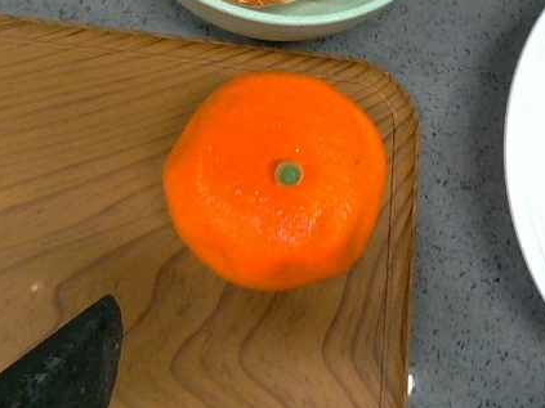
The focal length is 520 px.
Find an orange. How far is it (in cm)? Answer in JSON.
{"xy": [275, 176], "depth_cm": 14.5}
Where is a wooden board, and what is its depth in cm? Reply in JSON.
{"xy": [25, 133], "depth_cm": 19.7}
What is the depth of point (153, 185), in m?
0.201
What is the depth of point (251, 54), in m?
0.214
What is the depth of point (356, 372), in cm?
20.6
